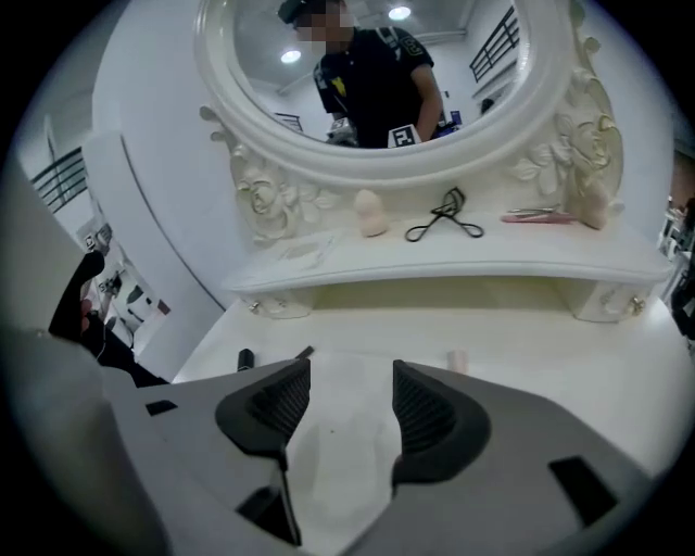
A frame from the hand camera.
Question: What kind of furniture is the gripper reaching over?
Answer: A white vanity table

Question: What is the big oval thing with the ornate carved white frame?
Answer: A mirror

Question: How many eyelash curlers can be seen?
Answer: One

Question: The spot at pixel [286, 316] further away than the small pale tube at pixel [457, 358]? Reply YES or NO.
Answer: YES

